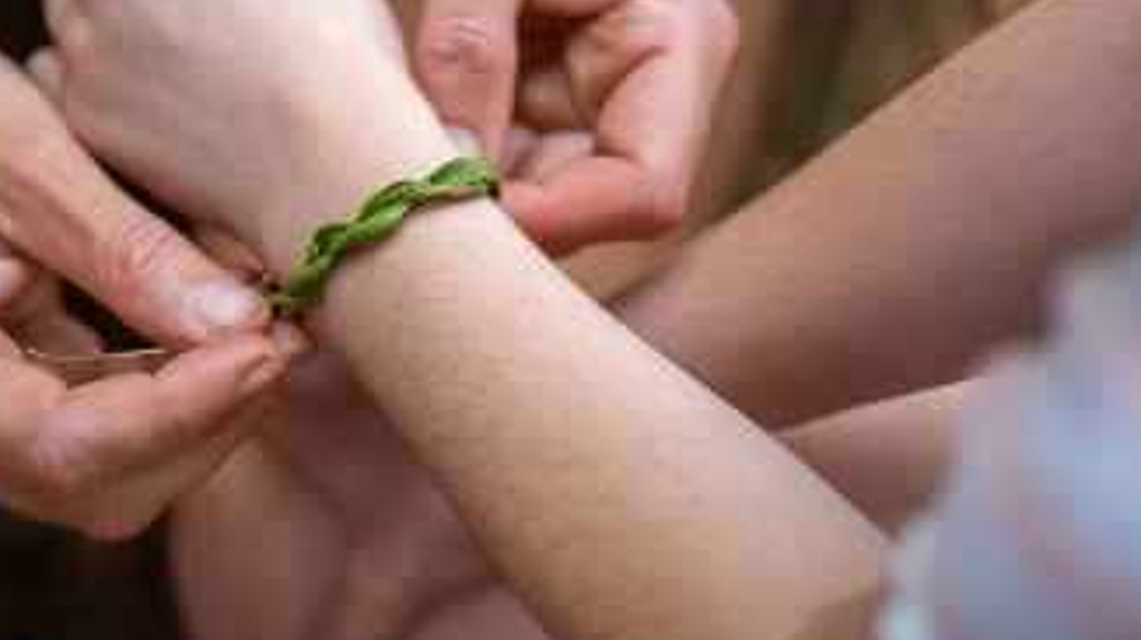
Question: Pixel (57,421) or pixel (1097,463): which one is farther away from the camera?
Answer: Pixel (57,421), I'd say.

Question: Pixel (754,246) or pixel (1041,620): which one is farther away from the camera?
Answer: Pixel (754,246), I'd say.

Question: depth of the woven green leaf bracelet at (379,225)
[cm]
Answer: About 80.9 centimeters from the camera.

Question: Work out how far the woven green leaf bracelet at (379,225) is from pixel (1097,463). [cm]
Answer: Close to 20.5 centimeters.

